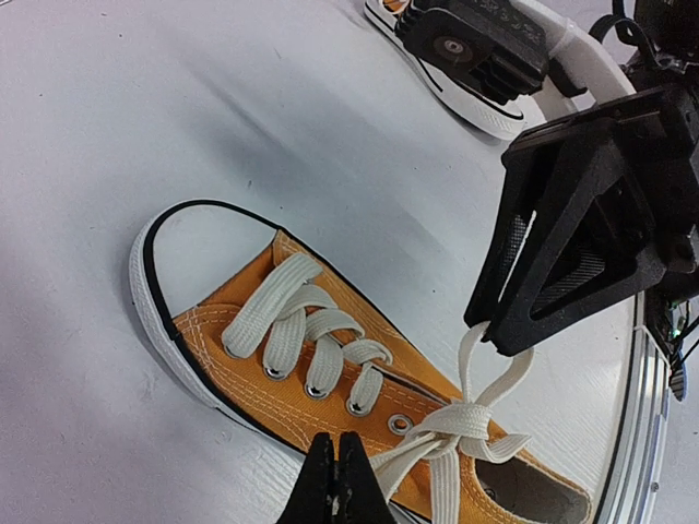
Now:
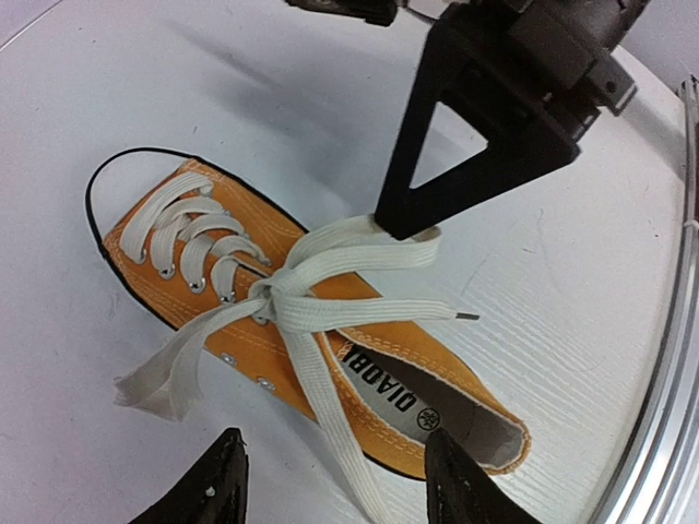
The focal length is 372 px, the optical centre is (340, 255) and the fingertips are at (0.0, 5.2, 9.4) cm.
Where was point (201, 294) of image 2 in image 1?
[323, 399]
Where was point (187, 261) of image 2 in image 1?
[318, 365]
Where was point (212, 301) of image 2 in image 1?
[336, 408]
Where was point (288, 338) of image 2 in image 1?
[436, 462]
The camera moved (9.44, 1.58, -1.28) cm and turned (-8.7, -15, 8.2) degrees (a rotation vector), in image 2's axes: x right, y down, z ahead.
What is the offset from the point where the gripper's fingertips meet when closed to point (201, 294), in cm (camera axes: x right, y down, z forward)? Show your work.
Same point in image 1: (323, 399)
Lens distortion: small
Corrected for the turn = (323, 399) rotated by (8.7, 15, -8.2) degrees = (437, 334)
Parallax in x = 437 - 201 = 236 px
Pixels from centre = 437 - 340 = 97 px
Depth = (focal length * move right - pixels from centre * move ahead) / parallax = (372 * 9.44 - 97 * (-1.28)) / 236 = (3511.68 - (-124.16)) / 236 = 3635.84 / 236 = 15.4 cm
Right of the camera: about -6.0 cm
Down from the camera: about 1.7 cm
From the fingertips = (right, down, depth) - fingertips = (-6.0, 1.7, 15.4) - (0.0, 5.2, 9.4) = (-6.0, -3.5, 6.0) cm
Between the fingers? no
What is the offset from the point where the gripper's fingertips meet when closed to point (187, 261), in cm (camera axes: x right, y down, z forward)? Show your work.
Same point in image 1: (318, 365)
Lens distortion: small
Corrected for the turn = (318, 365) rotated by (8.7, 15, -8.2) degrees = (427, 303)
Parallax in x = 427 - 187 = 240 px
Pixels from centre = 427 - 340 = 87 px
Depth = (focal length * move right - pixels from centre * move ahead) / parallax = (372 * 9.44 - 87 * (-1.28)) / 240 = (3511.68 - (-111.36)) / 240 = 3623.04 / 240 = 15.1 cm
Right of the camera: about -6.6 cm
Down from the camera: about 0.3 cm
From the fingertips = (right, down, depth) - fingertips = (-6.6, 0.3, 15.1) - (0.0, 5.2, 9.4) = (-6.6, -4.9, 5.7) cm
Between the fingers? no
